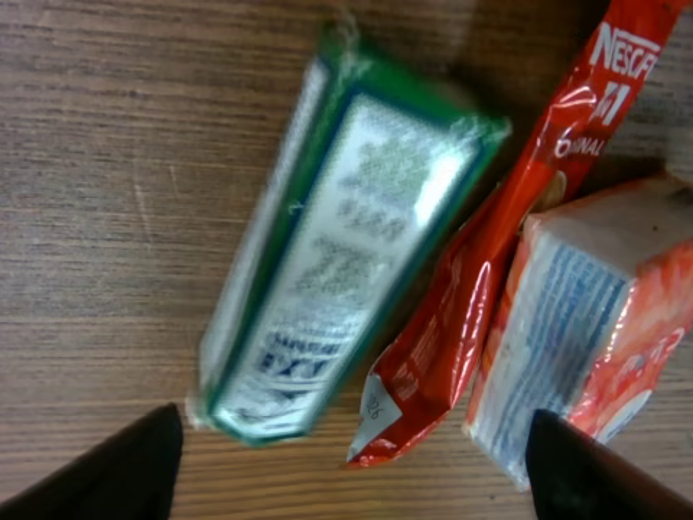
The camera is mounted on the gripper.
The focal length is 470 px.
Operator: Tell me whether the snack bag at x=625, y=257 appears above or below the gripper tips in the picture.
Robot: above
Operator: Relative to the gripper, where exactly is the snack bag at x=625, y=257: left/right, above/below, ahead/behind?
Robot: 5.0 cm right / 3.6 cm up / 0.7 cm forward
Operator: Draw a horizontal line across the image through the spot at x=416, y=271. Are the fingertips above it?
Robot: no
